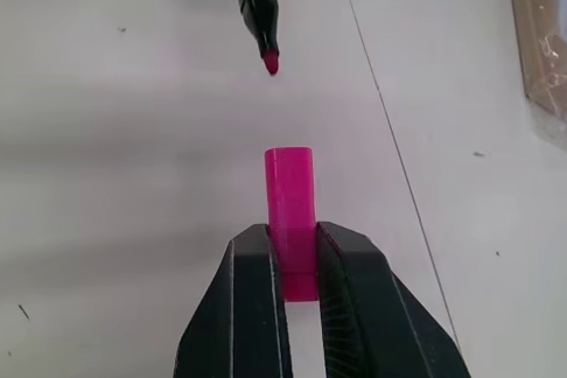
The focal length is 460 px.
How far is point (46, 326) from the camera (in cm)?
16.0
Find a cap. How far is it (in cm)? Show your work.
Position in the image: (289, 203)
Endpoints: (288, 148), (297, 301)
Span in the image = √((297 − 288)² + (301 − 148)²) = 153 px
Real span ≈ 3.3 cm
Depth = focal length × real span / span in the image = 460 × 3.3 / 153 = 9.9 cm
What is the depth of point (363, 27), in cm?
33.1
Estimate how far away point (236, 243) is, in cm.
8.8
